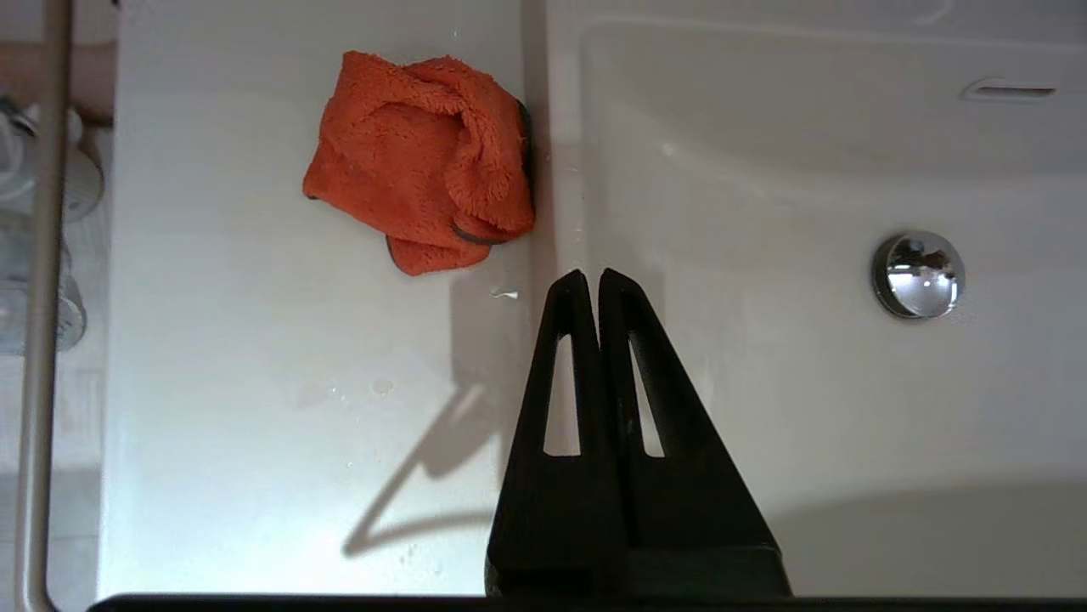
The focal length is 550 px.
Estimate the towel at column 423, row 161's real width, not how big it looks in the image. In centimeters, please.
11.3

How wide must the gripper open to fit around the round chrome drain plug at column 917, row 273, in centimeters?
7.2

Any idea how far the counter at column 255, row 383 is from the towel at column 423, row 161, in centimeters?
14.5

